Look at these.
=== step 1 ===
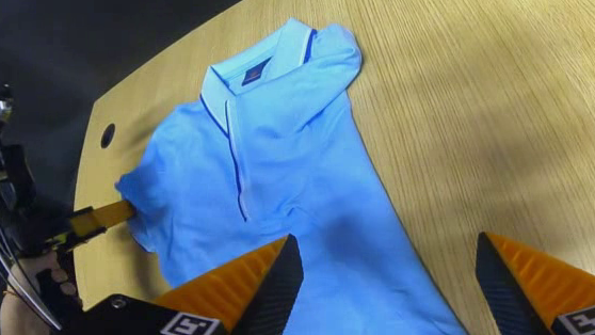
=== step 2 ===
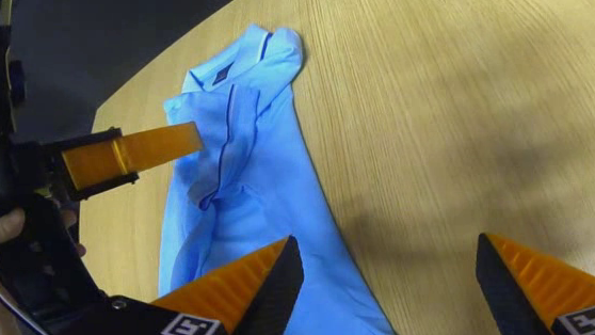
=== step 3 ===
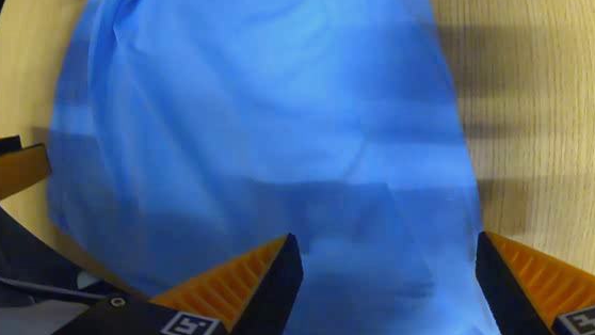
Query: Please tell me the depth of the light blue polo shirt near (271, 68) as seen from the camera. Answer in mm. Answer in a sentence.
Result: The light blue polo shirt near (271, 68) sits about 179 millimetres away.
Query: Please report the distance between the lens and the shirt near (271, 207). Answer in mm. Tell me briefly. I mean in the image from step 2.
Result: 306 millimetres, roughly.
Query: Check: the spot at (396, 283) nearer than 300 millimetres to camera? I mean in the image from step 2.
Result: Yes.
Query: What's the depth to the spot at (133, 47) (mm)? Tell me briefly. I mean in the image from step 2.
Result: Approximately 583 millimetres.
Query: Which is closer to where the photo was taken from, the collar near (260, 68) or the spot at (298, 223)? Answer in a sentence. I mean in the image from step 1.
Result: The spot at (298, 223) is closer.
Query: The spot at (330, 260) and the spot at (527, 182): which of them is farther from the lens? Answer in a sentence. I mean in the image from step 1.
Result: The spot at (330, 260) is more distant.
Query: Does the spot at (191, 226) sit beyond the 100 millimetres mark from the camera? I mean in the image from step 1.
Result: Yes.
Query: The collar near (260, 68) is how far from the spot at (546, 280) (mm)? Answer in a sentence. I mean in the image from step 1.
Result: They're about 369 millimetres apart.
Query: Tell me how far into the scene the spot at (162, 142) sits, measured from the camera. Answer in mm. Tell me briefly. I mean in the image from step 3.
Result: 213 millimetres.
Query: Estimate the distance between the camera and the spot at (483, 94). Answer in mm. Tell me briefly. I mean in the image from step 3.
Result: About 141 millimetres.
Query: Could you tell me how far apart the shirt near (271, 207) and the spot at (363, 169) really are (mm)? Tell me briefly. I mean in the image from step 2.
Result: Around 94 millimetres, point to point.
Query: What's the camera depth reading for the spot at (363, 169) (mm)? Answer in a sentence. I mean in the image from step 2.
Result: The camera is 265 millimetres from the spot at (363, 169).
